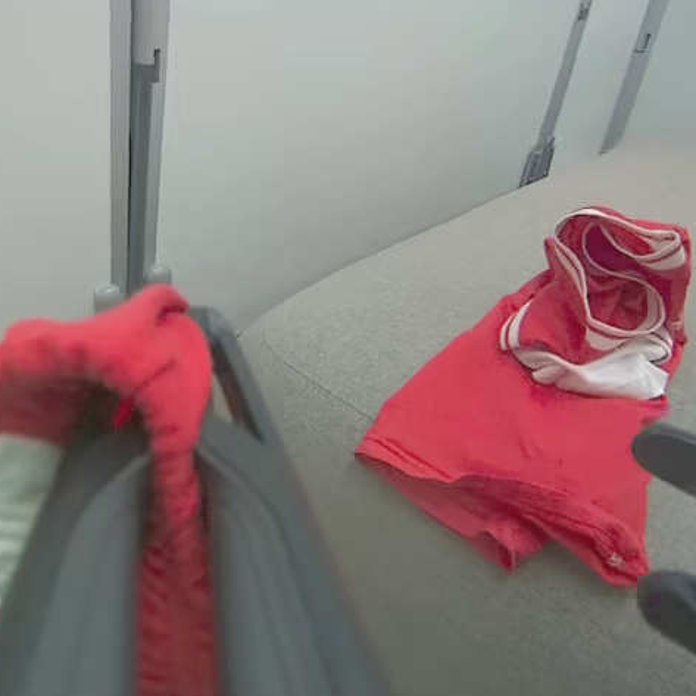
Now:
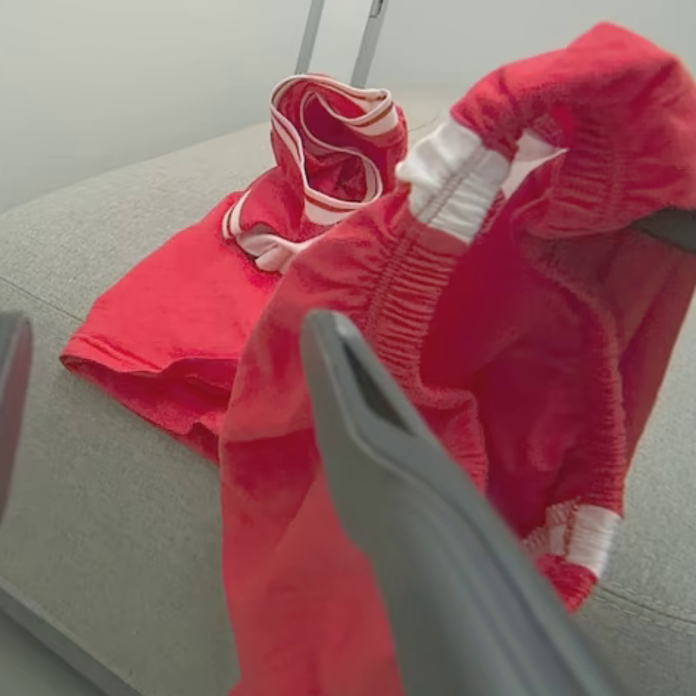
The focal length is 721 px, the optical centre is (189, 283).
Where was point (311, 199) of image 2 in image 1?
[592, 328]
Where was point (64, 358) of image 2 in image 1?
[357, 454]
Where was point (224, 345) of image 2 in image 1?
[509, 462]
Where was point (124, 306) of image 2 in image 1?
[411, 411]
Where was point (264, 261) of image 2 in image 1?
[541, 374]
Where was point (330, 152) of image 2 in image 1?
[610, 276]
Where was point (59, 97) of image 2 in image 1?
[316, 163]
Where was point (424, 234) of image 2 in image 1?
moved
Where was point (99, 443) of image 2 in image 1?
[385, 528]
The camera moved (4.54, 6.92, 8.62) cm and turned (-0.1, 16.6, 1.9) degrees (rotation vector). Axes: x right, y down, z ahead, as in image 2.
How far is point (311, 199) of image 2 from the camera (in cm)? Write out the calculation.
In image 1: (592, 328)
Lens distortion: small
Without the rotation = (592, 328) rotated by (0.1, -16.6, -1.9) degrees = (351, 313)
Disparity in y = 313 - 199 = 114 px
Pixels from centre = 313 - 283 = 30 px
Depth = (focal length · move down - pixels from centre · move ahead) / disparity = (721 · 6.92 - 30 · 8.62) / 114 = (4989.32 - 258.6) / 114 = 4730.72 / 114 = 41.5 cm
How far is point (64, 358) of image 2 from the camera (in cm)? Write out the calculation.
In image 1: (357, 454)
Lens distortion: small
Without the rotation = (357, 454) rotated by (0.1, -16.6, -1.9) degrees = (151, 446)
Disparity in y = 446 - 358 = 88 px
Pixels from centre = 446 - 283 = 163 px
Depth = (focal length · move down - pixels from centre · move ahead) / disparity = (721 · 6.92 - 163 · 8.62) / 88 = (4989.32 - 1405.06) / 88 = 3584.26 / 88 = 40.7 cm
